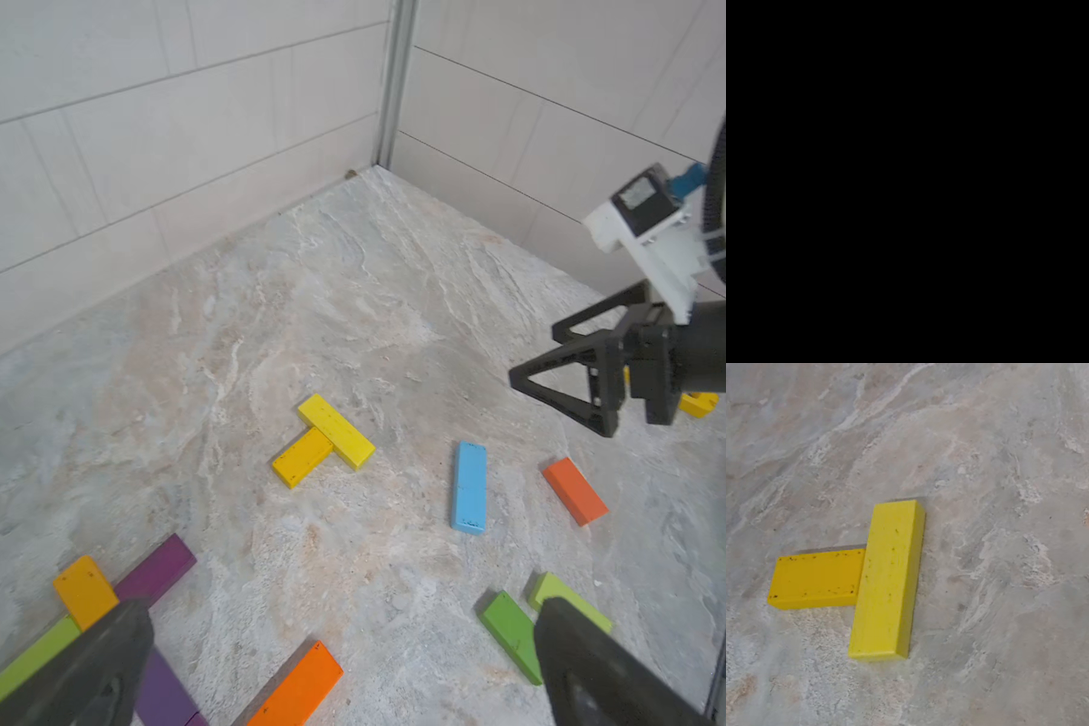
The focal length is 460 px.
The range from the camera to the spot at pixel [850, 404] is thirty-nine centimetres.
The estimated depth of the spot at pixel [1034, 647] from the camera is twenty-four centimetres.
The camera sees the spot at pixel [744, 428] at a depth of forty-three centimetres.
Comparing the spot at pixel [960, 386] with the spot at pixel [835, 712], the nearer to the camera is the spot at pixel [835, 712].
